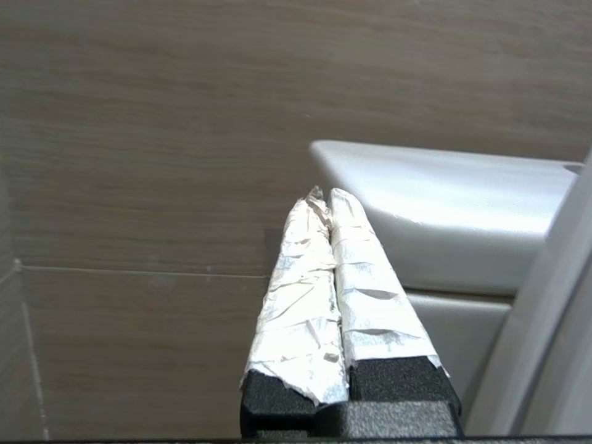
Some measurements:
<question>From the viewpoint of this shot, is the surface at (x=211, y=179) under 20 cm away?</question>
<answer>nope</answer>
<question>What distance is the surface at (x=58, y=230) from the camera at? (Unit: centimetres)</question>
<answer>39.6 cm</answer>
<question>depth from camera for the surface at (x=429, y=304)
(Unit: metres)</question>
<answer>0.150 m</answer>
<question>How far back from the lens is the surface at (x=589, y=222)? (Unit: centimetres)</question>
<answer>11.9 cm</answer>
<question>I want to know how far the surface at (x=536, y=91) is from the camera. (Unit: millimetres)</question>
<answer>397 mm</answer>
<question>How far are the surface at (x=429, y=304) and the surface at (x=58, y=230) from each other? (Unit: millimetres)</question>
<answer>381 mm</answer>
